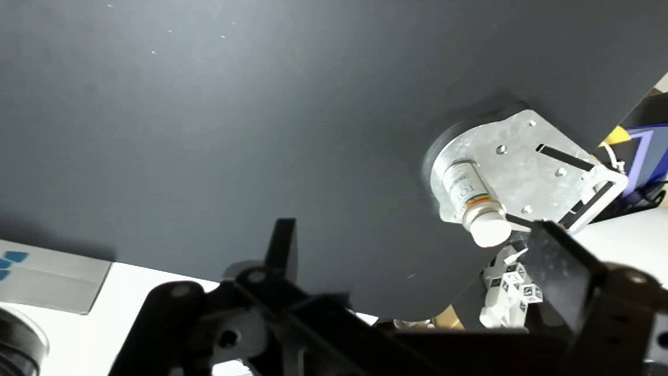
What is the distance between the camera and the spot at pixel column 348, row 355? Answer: 80 mm
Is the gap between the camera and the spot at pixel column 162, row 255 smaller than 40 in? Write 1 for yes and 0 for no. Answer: 1
